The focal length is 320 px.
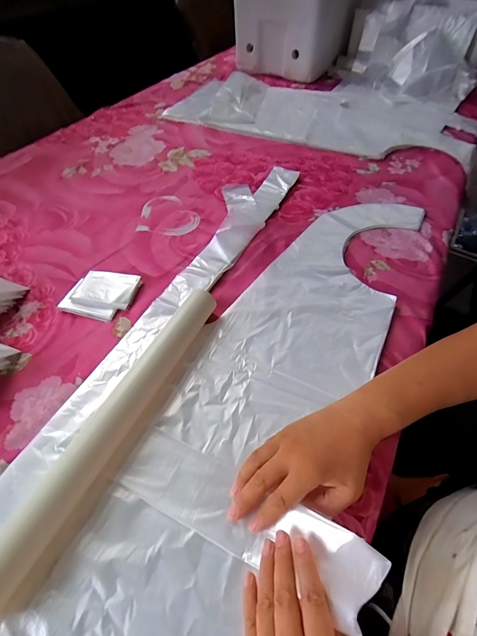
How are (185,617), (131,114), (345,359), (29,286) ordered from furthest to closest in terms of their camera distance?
(131,114)
(29,286)
(345,359)
(185,617)

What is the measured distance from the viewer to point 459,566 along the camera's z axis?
27.5 cm

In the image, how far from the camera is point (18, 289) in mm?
462

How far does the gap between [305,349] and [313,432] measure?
13.5 centimetres

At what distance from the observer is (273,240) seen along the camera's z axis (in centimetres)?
54.5

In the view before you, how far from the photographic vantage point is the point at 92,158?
2.302 feet

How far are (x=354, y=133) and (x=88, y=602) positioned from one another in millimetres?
926

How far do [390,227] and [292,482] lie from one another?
0.472 meters

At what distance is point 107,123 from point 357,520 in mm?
977

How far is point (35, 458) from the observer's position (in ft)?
1.059

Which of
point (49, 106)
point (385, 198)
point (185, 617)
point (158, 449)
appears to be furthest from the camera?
point (49, 106)

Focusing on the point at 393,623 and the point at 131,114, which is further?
the point at 131,114

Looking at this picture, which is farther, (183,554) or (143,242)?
(143,242)

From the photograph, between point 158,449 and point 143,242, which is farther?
point 143,242

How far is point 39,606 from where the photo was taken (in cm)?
25.9

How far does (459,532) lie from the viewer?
0.298m

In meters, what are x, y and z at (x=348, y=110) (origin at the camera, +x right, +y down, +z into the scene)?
(0.293, -0.551, 0.841)

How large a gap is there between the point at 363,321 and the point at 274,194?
0.323 metres

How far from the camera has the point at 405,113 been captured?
81.2cm

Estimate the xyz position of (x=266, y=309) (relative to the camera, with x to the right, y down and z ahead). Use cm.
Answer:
(3.9, -1.2, 44.8)

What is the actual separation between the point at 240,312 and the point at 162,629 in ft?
1.066

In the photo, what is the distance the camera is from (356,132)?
0.760 m

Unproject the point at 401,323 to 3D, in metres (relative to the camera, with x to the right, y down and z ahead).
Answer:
(0.224, 0.007, 0.435)
